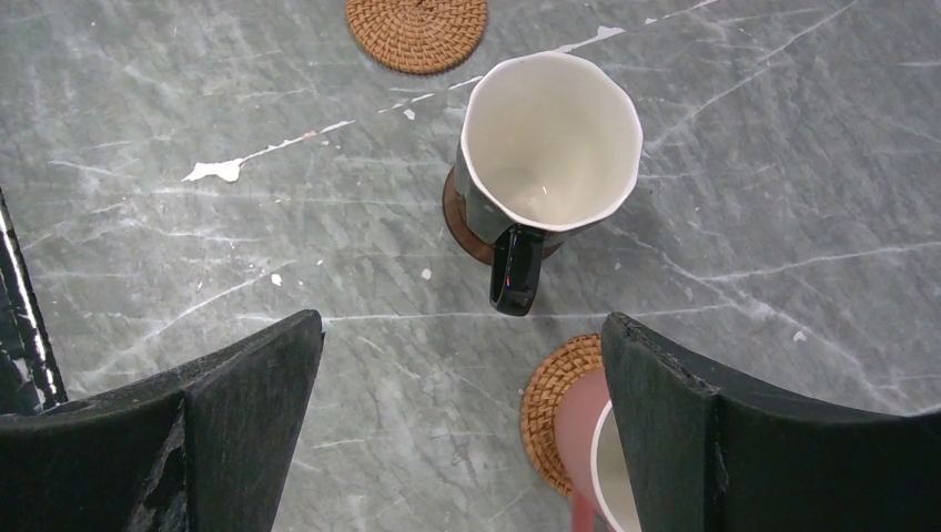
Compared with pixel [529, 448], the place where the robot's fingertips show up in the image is higher.
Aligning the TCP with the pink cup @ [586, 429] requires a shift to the right.
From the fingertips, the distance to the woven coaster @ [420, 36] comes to 0.263 metres.
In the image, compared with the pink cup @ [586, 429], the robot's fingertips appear higher.
